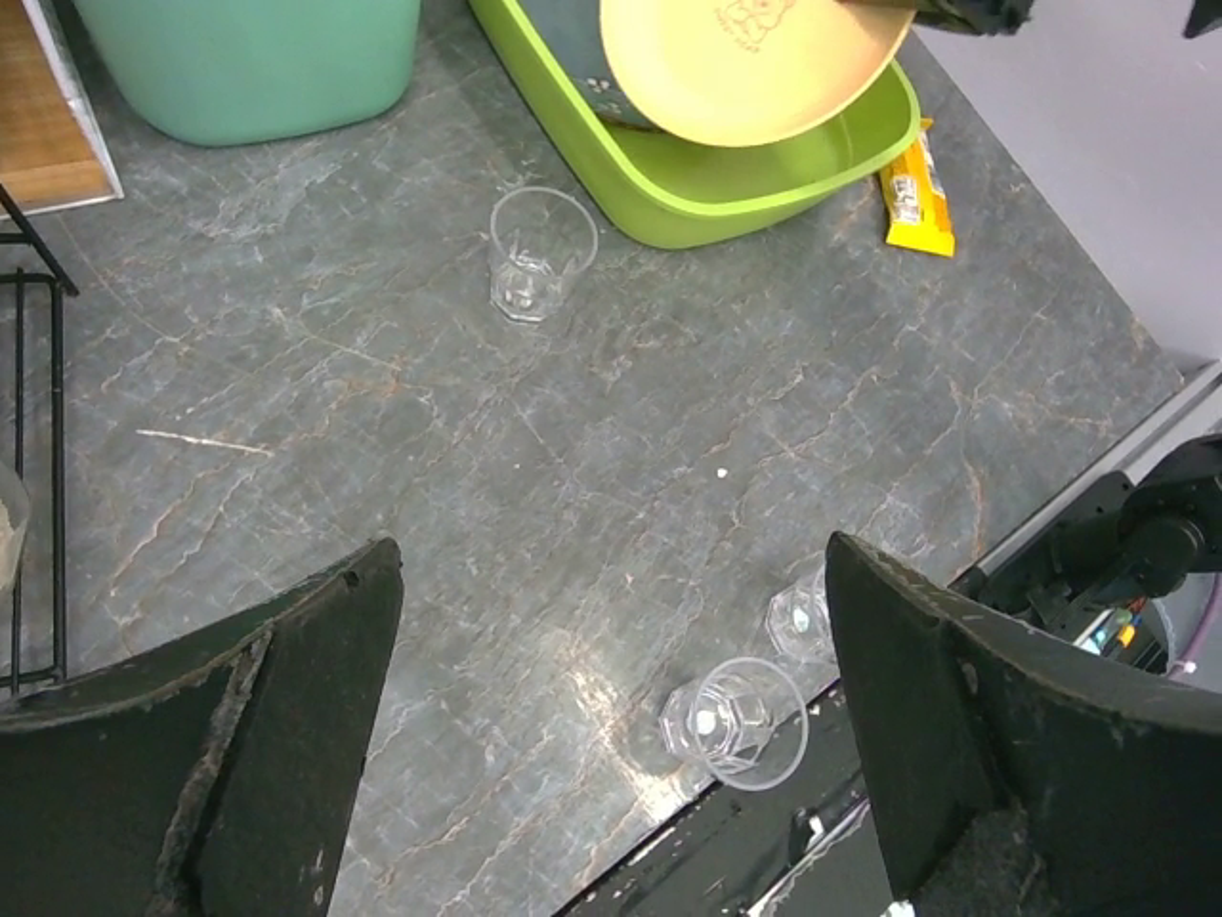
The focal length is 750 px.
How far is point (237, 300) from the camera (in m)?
0.44
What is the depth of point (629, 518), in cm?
46.9
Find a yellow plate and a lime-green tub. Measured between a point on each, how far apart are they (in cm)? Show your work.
Yellow plate: pixel (722, 71), depth: about 48.9 cm
Lime-green tub: pixel (631, 170), depth: about 46.2 cm
Offset in the image plane: about 9.8 cm
Depth offset = 48.9 - 46.2 = 2.7 cm
Total distance = sqrt(offset in the image plane^2 + depth offset^2) = sqrt(9.8^2 + 2.7^2) = 10.2 cm
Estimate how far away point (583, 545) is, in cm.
45.4
